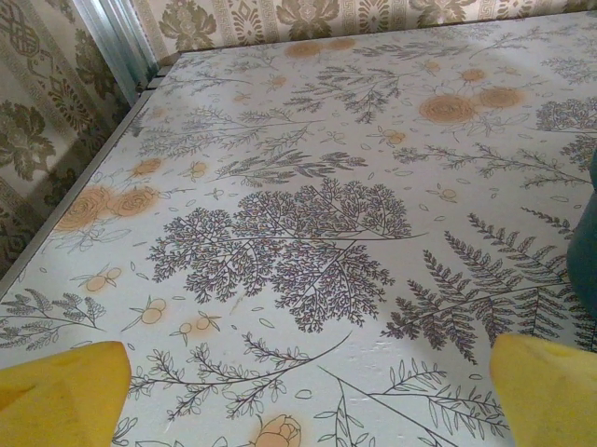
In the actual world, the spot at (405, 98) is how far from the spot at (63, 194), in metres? About 0.333 m.
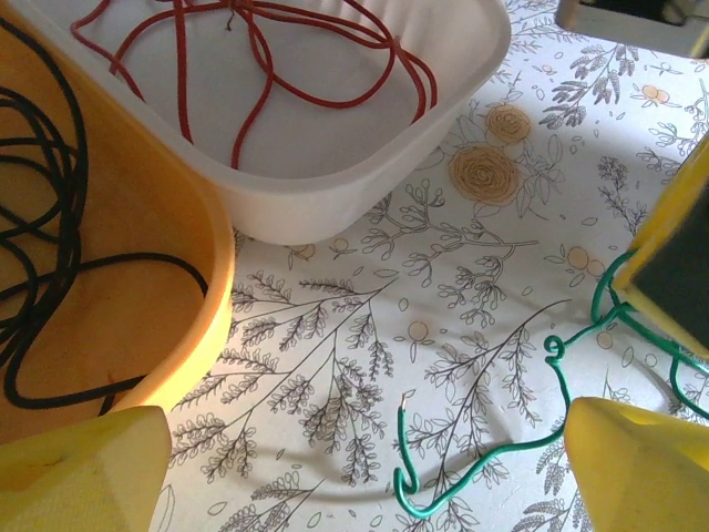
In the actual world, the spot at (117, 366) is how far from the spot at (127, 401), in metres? About 0.072 m.
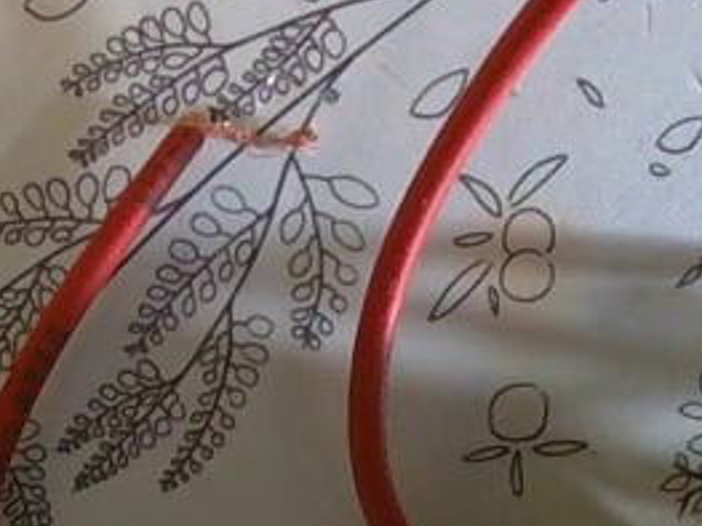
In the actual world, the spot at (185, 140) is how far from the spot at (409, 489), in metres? About 0.039 m.
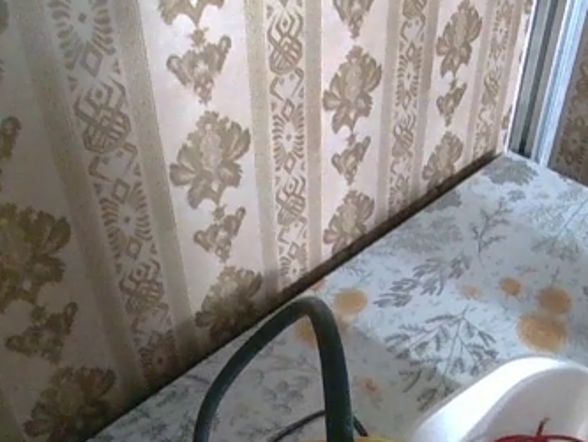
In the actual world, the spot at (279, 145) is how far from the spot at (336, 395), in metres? About 0.432 m.
